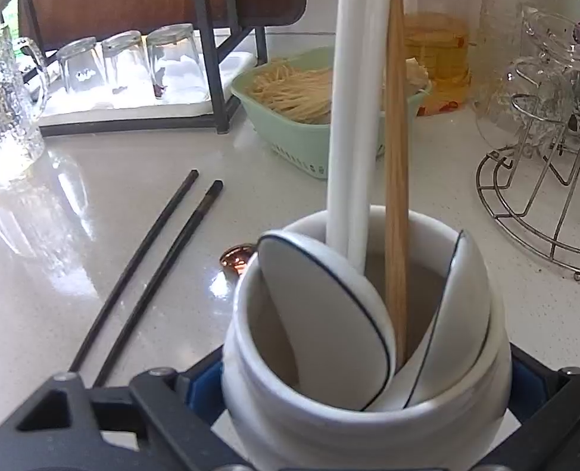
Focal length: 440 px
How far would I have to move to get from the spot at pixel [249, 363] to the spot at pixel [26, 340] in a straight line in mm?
around 249 millimetres
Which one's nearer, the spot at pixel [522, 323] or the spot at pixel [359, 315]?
the spot at pixel [359, 315]
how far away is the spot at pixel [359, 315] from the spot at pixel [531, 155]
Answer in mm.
around 327 millimetres
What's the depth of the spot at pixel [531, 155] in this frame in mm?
around 336 millimetres
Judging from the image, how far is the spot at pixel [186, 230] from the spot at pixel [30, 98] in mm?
around 296 millimetres
